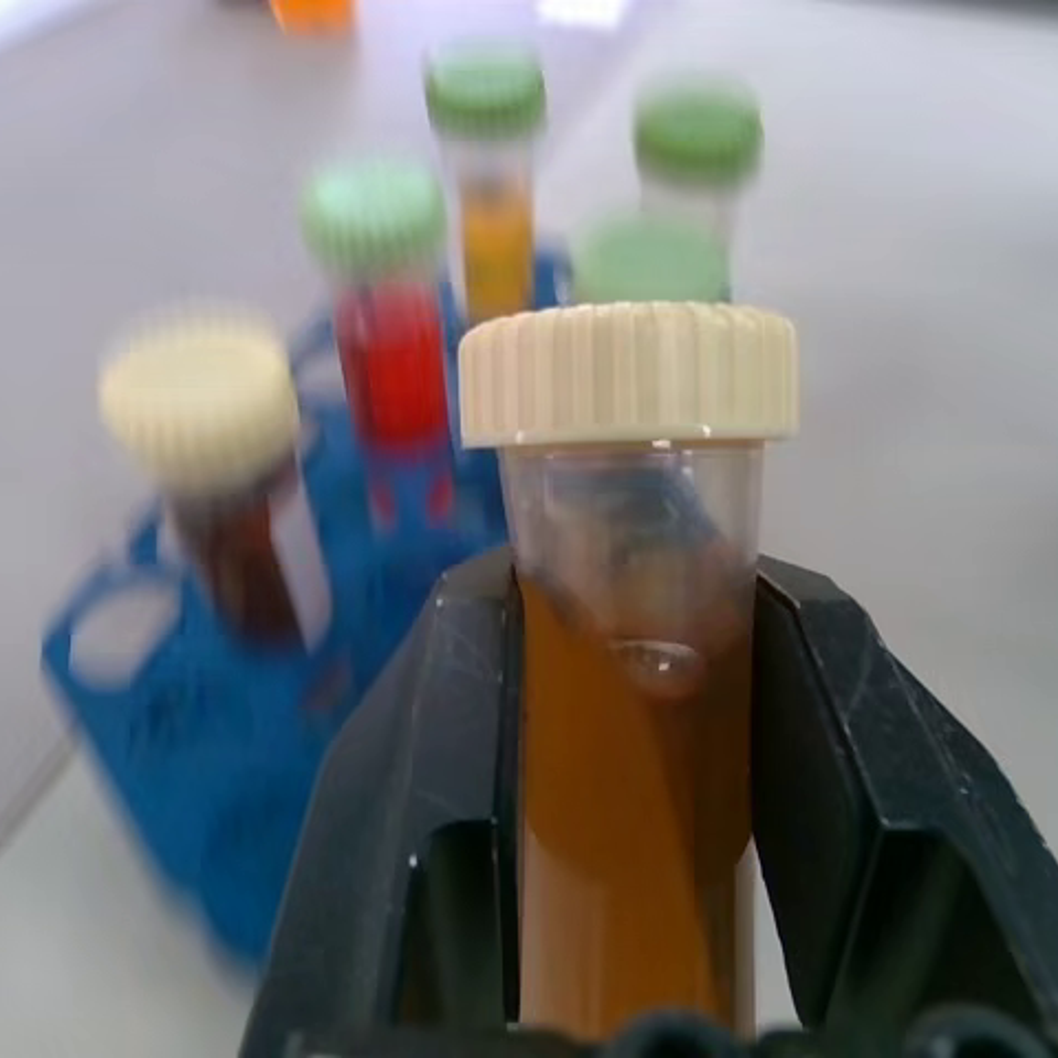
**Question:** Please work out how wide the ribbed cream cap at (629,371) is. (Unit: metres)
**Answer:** about 0.012 m

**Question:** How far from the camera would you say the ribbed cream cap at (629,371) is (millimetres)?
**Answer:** about 75 mm

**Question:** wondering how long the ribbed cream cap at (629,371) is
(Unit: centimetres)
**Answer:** about 3.2 cm

